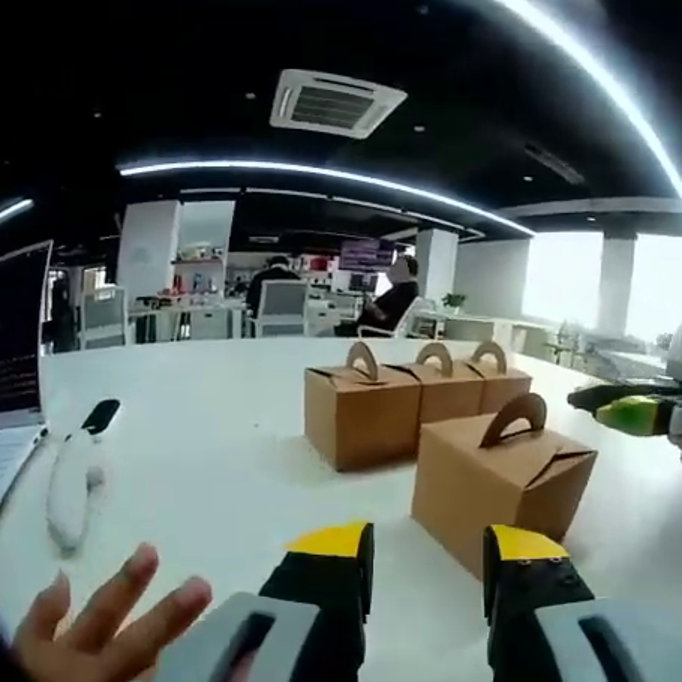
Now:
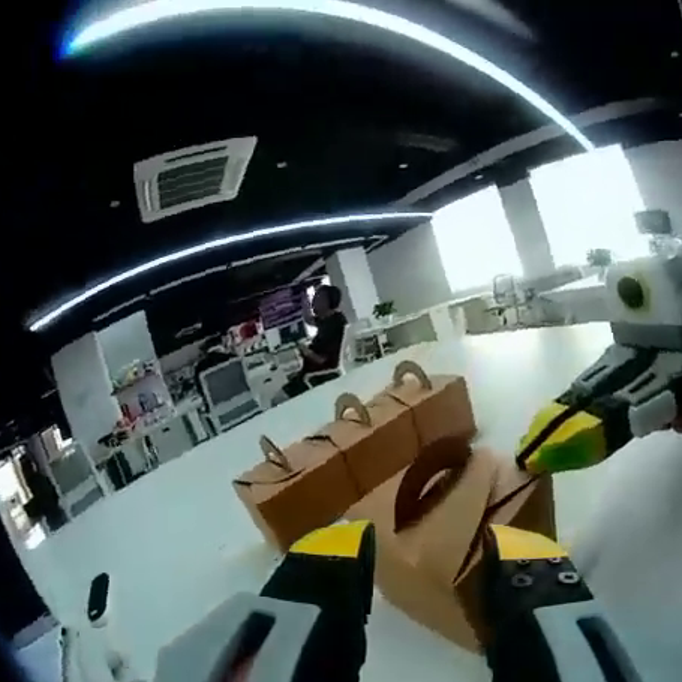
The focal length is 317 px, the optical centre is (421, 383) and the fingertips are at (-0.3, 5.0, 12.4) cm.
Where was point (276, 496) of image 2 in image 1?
[357, 393]
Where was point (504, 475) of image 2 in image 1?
[569, 444]
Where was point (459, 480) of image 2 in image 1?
[531, 439]
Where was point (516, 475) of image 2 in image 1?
[579, 445]
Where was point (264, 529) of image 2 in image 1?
[317, 422]
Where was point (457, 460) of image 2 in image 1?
[536, 423]
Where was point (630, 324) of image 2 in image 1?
[681, 363]
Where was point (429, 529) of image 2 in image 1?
[504, 457]
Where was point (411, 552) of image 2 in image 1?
[491, 463]
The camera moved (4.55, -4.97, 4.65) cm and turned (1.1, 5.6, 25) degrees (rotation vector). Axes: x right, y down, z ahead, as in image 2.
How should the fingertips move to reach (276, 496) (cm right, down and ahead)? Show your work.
In image 1: (357, 393)
Lens distortion: too large to triangulate
Depth by eye ≈ 23.2 cm
Right of the camera ≈ -12.1 cm
Down from the camera ≈ 9.4 cm
Offset = (right, down, depth) − fingertips = (-12.1, 9.4, 23.2) − (-0.3, 5.0, 12.4) = (-11.8, 4.4, 10.8) cm
Between the fingers? no
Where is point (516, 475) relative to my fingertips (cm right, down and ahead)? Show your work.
In image 1: (579, 445)
Lens distortion: too large to triangulate
Depth by eye ≈ 16.6 cm
Right of the camera ≈ 5.3 cm
Down from the camera ≈ 5.1 cm
Offset = (right, down, depth) − fingertips = (5.3, 5.1, 16.6) − (-0.3, 5.0, 12.4) = (5.6, 0.1, 4.2) cm
Between the fingers? no
